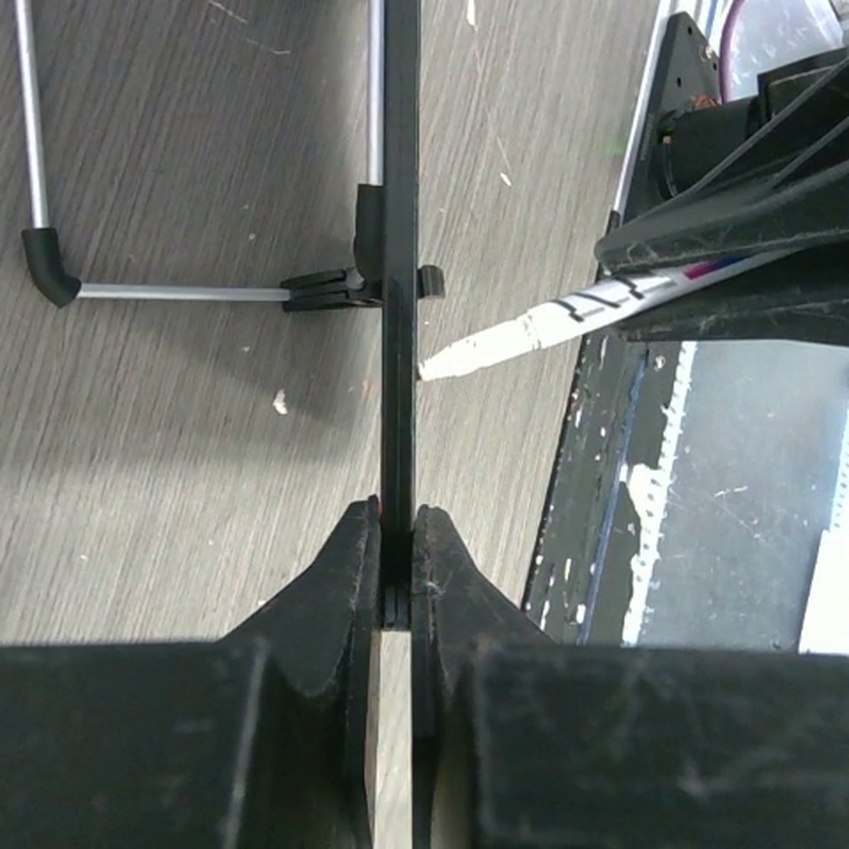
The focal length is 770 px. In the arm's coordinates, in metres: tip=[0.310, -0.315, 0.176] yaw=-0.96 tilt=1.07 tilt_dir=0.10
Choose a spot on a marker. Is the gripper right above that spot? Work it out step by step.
Marker: pixel (595, 308)
Going straight down, the gripper lands at: (97, 479)
Error right in the picture: about 0.053 m
Error up in the picture: about 0.046 m
Picture right, in the arm's axes = (cos(yaw), sin(yaw)) = (cos(-0.96), sin(-0.96)) = (0.574, -0.819)
Picture up, in the arm's axes = (-sin(yaw), cos(yaw)) = (0.819, 0.574)
Move = error right * picture right + error up * picture up = 0.053 * (0.574, -0.819) + 0.046 * (0.819, 0.574) = (0.068, -0.017) m
Goal = tip + move = (0.310, -0.315) + (0.068, -0.017) = (0.378, -0.332) m
Length of the move = sqrt(0.068^2 + (-0.017)^2) = 0.070 m
Lined up (within 0.02 m)? 0.070 >= 0.02, so no
